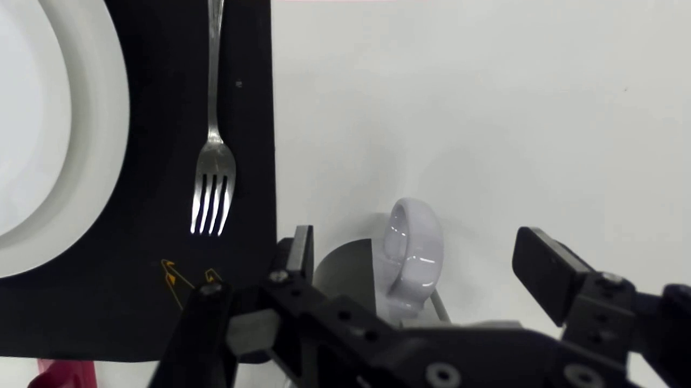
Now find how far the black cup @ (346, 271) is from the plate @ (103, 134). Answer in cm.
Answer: 17.3 cm
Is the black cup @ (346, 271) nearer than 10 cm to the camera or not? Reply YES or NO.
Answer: NO
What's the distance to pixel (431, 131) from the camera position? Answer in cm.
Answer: 26.8 cm
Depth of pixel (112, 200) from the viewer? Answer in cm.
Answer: 28.0 cm
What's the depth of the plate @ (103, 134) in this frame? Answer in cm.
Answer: 24.4 cm
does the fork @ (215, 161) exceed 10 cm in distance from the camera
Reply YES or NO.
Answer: YES
